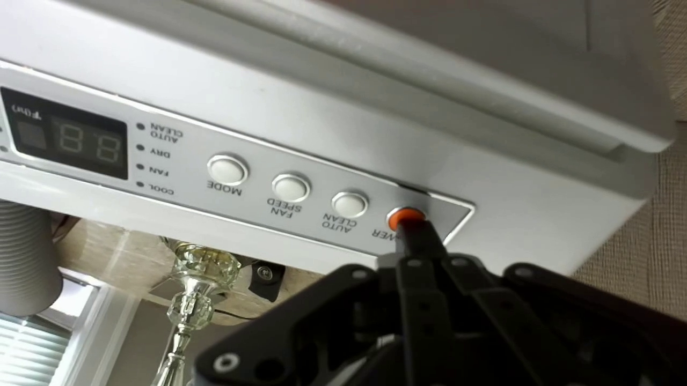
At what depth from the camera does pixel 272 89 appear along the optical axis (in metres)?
0.133

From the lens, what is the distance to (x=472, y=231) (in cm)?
17.9

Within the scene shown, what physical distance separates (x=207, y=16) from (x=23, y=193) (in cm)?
11.5

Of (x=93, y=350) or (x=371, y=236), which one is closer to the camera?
(x=371, y=236)

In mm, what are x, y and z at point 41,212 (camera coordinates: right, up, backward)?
(-531, -28, -686)

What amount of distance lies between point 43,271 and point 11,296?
0.261ft

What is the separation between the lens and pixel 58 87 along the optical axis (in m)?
0.132

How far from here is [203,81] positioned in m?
0.131

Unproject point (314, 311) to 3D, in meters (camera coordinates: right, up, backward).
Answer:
(-0.008, -0.030, -0.102)

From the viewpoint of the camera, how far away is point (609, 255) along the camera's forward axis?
57.7 cm

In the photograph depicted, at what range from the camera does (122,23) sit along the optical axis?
11.8cm

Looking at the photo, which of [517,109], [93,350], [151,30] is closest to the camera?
[151,30]

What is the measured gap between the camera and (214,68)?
12.8cm

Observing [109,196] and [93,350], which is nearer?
[109,196]

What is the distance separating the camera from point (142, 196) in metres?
0.167

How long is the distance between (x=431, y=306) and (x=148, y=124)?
0.116 m

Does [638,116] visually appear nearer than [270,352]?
No

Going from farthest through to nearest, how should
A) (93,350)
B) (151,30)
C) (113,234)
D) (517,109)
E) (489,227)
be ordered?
(93,350), (113,234), (489,227), (517,109), (151,30)

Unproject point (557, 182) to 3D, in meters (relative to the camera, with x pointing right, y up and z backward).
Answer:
(0.085, 0.006, -0.158)

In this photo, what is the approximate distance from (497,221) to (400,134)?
0.215 ft

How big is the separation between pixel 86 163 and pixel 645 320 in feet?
0.623

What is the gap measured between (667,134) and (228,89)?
6.51 inches

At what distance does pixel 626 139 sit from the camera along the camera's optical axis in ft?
0.496
